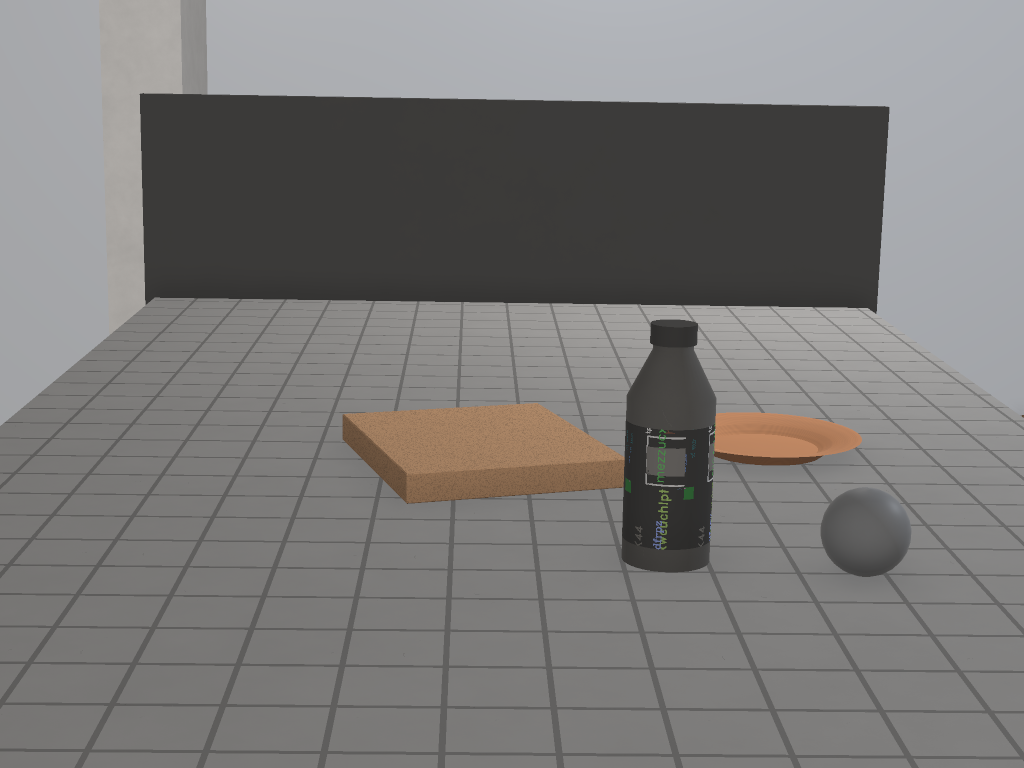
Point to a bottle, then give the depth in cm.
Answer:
(669,455), 105.9 cm

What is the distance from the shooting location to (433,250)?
2.117 m

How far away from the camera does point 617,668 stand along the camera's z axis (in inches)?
35.83

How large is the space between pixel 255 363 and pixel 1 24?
9.678ft

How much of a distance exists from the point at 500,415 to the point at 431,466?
0.179m

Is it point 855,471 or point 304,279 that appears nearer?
point 855,471

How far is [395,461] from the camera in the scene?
4.092 ft

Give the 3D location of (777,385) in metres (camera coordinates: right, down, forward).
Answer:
(0.262, 0.001, 1.657)

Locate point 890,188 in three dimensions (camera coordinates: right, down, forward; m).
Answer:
(1.145, -0.591, 5.089)

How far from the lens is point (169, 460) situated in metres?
1.328

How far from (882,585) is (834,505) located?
58 millimetres

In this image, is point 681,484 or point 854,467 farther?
point 854,467

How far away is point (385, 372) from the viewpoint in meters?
1.685

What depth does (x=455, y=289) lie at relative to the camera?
2128mm

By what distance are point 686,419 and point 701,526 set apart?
0.241 ft

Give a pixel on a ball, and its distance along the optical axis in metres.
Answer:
(865, 532), 1.044 metres

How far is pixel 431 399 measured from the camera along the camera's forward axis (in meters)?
1.566

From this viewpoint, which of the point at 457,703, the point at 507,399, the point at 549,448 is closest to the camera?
the point at 457,703

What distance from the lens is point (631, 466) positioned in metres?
1.076
